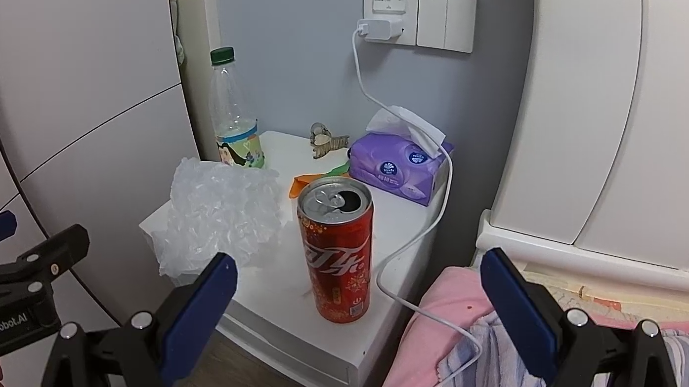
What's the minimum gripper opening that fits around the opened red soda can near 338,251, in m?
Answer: 0.05 m
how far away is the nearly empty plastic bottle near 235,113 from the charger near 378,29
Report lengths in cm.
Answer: 23 cm
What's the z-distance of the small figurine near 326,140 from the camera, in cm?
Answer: 54 cm
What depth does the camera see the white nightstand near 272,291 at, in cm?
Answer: 31 cm
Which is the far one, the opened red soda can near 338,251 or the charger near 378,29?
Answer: the charger
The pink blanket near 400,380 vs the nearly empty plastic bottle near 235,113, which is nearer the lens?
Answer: the pink blanket
